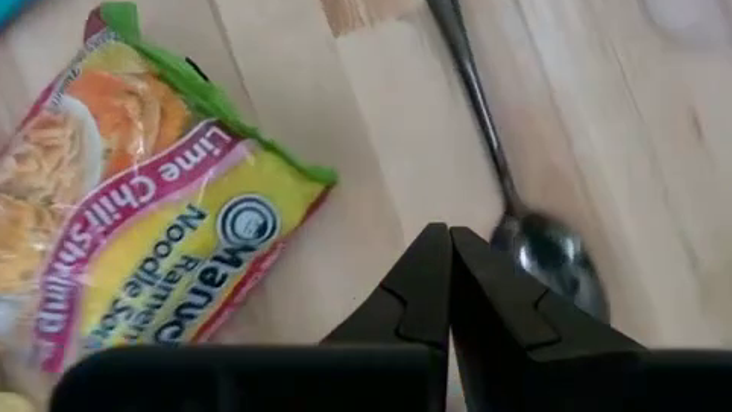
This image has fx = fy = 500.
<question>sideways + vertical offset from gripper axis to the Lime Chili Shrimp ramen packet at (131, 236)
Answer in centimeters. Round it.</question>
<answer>11 centimeters left / 3 centimeters down.</answer>
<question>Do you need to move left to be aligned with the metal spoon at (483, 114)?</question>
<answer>No.</answer>
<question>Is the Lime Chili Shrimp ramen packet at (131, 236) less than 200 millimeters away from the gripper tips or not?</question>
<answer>Yes.</answer>
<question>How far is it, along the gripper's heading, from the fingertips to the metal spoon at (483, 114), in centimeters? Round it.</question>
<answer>About 11 centimeters.</answer>
